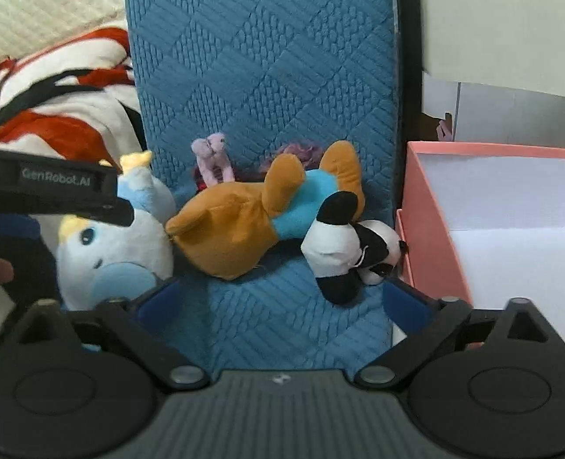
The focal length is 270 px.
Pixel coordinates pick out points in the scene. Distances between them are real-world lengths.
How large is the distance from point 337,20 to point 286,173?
0.579ft

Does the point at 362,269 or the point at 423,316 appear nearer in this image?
the point at 423,316

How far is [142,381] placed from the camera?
0.173 ft

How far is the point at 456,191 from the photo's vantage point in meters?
0.236

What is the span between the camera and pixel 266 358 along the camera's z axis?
0.645ft

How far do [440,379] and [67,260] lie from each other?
264 mm

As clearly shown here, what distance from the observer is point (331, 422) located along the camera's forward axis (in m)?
0.046

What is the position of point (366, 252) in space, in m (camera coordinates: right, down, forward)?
(0.073, 0.020, 0.230)

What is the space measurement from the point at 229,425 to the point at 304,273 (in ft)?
0.723

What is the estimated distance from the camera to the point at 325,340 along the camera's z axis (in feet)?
0.678

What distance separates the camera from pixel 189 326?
0.743 feet

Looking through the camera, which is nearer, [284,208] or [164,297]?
[164,297]

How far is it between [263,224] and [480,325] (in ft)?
0.638

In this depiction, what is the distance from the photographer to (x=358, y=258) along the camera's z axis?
229 mm

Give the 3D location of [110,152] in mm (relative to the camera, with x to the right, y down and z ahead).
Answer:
(-264, -117, 348)

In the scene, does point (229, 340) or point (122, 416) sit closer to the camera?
point (122, 416)

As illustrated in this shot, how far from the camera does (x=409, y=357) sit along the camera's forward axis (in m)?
0.063

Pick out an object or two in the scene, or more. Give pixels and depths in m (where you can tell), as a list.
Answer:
- panda plush [347, 256]: 0.220 m
- small lilac toy [214, 156]
- pink box [427, 239]
- brown plush [233, 231]: 0.236 m
